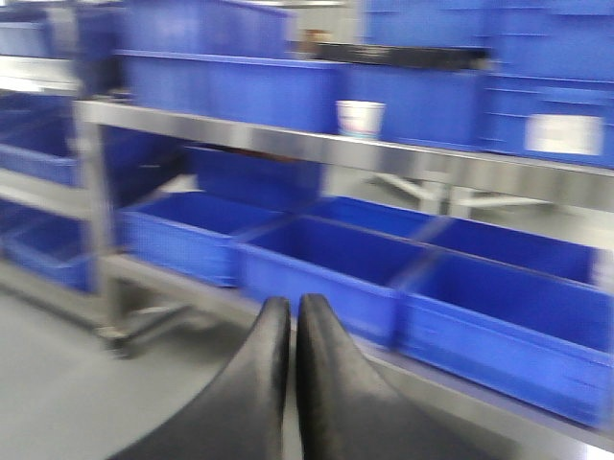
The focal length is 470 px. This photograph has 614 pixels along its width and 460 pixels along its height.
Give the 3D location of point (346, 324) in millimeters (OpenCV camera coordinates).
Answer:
(120, 280, 1153)

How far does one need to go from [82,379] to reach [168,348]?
293 mm

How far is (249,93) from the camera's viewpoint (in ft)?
3.929

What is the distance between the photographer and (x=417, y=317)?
1.074 metres

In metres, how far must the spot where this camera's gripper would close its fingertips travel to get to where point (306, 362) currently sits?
0.022

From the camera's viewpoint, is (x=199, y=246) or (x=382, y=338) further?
(x=199, y=246)

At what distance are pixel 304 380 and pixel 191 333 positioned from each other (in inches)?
71.49

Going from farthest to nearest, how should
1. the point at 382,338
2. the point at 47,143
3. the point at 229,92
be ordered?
the point at 47,143 > the point at 229,92 > the point at 382,338

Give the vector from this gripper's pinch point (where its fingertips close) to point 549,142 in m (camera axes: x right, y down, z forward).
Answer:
(0.481, -0.158, 0.797)

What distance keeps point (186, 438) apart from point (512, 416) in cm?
104.8

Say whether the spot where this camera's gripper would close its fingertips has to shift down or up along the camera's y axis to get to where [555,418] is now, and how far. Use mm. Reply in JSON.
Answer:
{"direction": "down", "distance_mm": 382}

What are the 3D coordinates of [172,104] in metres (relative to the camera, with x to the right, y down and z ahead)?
(-0.358, -0.299, 1.365)

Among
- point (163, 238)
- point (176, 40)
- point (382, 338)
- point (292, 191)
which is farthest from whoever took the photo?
point (292, 191)

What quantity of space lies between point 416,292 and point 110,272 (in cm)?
100.7

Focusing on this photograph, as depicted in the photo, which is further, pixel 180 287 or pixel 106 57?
pixel 106 57

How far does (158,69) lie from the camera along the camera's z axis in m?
1.375

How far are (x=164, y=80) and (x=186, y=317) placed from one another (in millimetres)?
969

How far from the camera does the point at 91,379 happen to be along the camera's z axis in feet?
5.073

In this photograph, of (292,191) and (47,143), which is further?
(47,143)

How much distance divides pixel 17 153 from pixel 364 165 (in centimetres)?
132.5

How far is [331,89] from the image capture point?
1126 millimetres

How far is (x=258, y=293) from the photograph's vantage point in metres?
1.295

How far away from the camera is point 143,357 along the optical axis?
166.4cm

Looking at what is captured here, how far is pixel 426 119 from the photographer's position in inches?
40.48

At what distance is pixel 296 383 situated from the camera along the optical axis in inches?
4.55

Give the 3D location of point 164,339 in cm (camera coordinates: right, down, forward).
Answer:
(-49.2, 48.5, 176.8)

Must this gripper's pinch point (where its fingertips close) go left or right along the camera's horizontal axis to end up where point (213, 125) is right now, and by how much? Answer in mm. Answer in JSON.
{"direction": "left", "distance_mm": 204}
